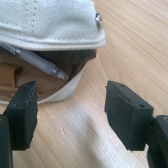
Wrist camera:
**Roughly how much farther back than the surface at column 16, row 20 is the surface at column 76, row 53? Tell me briefly.**
6.3 cm farther.

**Looking at this photo, is the surface at column 29, row 159 or the grey pen at pixel column 36, row 61 farther from where the picture was taken? Tell me briefly.**
The grey pen at pixel column 36, row 61, I'd say.

**Which is nearer to us in this shot, the surface at column 22, row 148 or the surface at column 78, row 127? Tell me briefly.**
The surface at column 22, row 148, I think.

